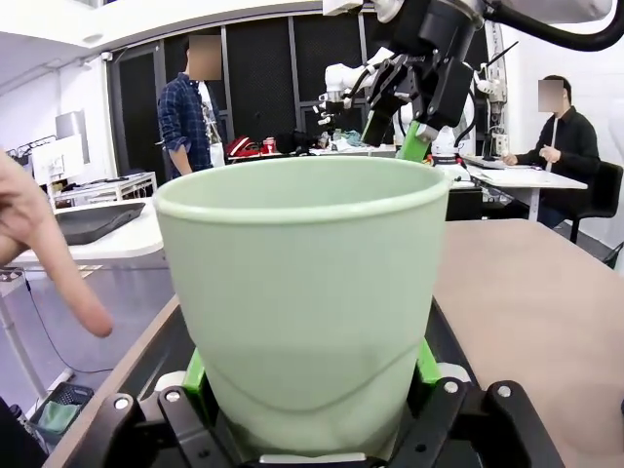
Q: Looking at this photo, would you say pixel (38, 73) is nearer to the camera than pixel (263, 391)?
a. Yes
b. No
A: b
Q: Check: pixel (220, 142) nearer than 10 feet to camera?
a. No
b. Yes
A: b
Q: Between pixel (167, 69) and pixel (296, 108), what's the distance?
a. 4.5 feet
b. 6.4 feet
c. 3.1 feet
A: b
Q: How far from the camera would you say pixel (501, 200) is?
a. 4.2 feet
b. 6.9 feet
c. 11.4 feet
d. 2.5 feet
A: b
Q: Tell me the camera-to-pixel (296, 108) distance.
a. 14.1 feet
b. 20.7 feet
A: a
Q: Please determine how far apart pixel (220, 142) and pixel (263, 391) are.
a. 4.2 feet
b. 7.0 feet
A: b
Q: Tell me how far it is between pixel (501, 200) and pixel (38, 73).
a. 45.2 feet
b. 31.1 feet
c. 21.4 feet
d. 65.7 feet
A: c
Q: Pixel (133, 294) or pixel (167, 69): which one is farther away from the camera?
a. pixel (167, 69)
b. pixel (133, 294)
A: a
